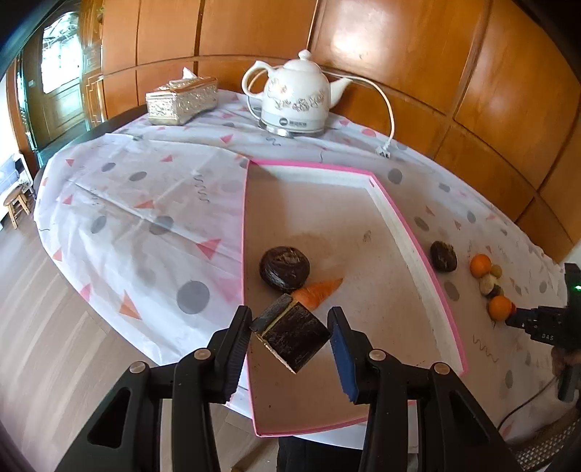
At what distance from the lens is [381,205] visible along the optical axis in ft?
0.94

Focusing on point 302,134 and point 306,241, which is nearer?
point 306,241

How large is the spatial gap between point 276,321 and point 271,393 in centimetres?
8.0

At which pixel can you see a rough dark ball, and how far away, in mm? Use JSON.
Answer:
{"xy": [284, 269], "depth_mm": 179}

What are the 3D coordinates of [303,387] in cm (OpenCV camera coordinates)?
(1.1, 9.9, 14.3)

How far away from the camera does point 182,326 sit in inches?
6.52

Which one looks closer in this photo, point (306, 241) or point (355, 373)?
point (355, 373)

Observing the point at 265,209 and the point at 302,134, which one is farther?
the point at 302,134

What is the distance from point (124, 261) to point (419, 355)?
1.003 feet

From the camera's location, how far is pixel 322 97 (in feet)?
1.20

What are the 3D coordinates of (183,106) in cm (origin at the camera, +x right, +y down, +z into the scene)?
(-24.2, -33.8, 39.1)

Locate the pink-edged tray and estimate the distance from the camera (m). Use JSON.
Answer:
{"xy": [407, 240], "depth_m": 0.236}

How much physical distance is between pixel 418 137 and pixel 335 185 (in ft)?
1.15

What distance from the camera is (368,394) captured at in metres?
0.06

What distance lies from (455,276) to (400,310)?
0.444 feet

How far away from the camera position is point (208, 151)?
325 mm

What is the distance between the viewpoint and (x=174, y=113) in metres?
0.39

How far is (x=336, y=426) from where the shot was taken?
106mm

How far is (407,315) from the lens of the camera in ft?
0.64
